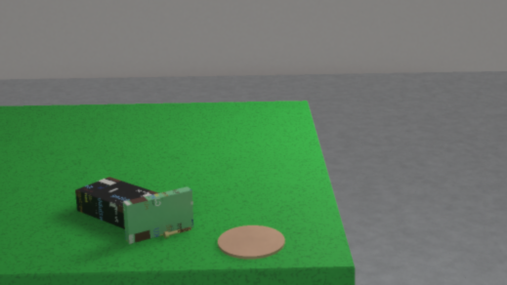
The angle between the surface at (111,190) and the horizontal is 0 deg.
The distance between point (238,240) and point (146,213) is 129 mm.
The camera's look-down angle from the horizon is 19 deg.
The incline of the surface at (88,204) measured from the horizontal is 90 deg.
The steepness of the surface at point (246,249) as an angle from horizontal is 0 deg.
